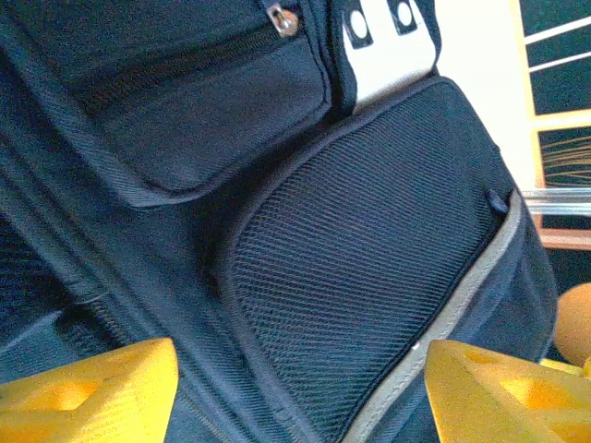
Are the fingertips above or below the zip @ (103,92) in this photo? The fingertips appear below the zip @ (103,92) in the photo.
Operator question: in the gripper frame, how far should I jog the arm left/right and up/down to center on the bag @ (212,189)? The sideways and vertical offset from the gripper's axis to the bag @ (212,189) is 3.2 centimetres left and 2.3 centimetres up.
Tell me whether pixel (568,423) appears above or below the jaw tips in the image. In the image, pixel (568,423) is below the jaw tips.
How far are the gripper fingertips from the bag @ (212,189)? From the fingertips, the distance to the bag comes to 7.1 centimetres.
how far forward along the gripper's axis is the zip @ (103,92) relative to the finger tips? The gripper's remaining advance to be level with the zip @ (103,92) is 4.0 centimetres.
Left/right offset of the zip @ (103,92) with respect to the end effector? The lateral offset of the zip @ (103,92) from the gripper fingertips is 5.6 centimetres left.
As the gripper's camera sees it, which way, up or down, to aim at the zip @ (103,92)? In the wrist camera image, pointing straight at the zip @ (103,92) requires the gripper to move up.
